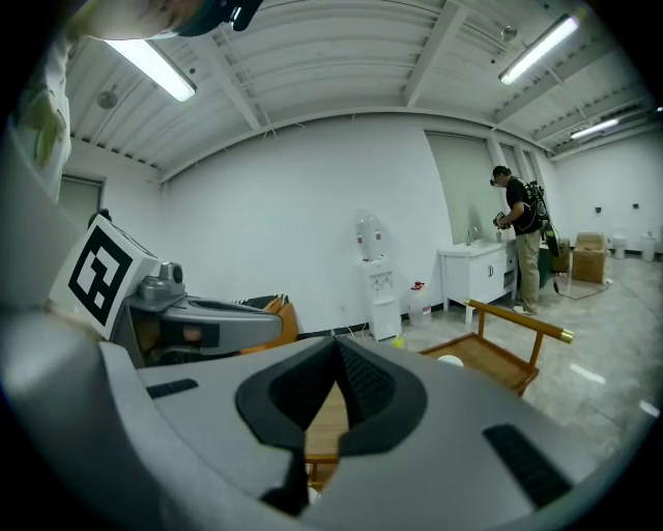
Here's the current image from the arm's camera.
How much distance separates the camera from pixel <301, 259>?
175 centimeters
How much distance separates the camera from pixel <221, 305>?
15 centimeters
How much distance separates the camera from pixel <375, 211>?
170 centimeters
